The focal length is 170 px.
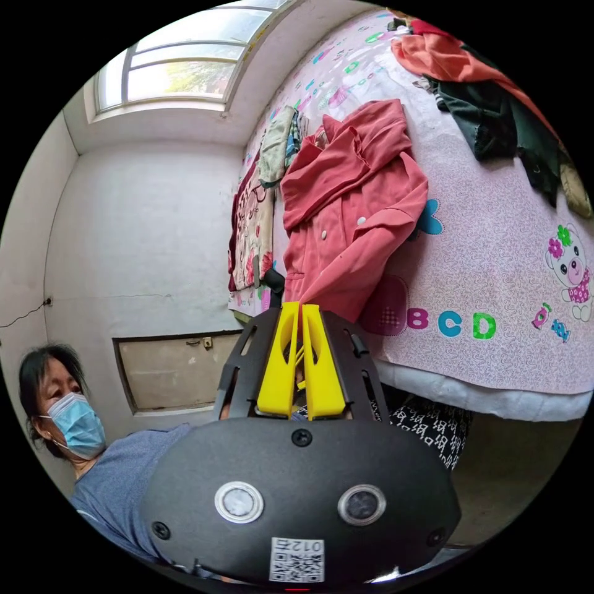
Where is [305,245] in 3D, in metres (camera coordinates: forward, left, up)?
(0.694, -0.034, 0.230)

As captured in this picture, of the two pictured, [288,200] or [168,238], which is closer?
[288,200]

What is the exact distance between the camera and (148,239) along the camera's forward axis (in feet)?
5.127

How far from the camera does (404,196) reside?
31.8 centimetres

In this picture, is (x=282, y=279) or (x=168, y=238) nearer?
(x=282, y=279)

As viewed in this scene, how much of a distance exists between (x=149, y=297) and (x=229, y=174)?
200.1cm

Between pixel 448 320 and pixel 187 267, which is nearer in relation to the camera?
pixel 448 320

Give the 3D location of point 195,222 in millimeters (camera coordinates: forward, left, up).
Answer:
(1875, 1319, 1020)

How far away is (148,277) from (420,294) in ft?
7.923

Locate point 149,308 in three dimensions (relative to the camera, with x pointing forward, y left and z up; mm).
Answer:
(1622, 1766, -78)

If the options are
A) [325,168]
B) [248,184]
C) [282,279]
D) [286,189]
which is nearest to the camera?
[325,168]

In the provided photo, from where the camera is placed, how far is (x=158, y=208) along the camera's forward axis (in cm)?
157.5

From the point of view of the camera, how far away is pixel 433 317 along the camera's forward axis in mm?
295

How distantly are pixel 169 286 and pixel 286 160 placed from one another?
189.3 centimetres

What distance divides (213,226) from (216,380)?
2082 mm

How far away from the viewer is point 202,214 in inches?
75.25

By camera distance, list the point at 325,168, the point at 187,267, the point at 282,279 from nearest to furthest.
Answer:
1. the point at 325,168
2. the point at 282,279
3. the point at 187,267

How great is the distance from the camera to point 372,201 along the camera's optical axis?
0.403 meters

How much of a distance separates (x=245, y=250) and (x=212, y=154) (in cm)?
192.8

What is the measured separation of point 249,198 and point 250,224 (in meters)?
0.351

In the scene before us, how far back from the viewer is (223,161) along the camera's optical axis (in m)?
1.946

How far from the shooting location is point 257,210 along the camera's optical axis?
3.903 feet

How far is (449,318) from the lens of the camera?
0.264 m
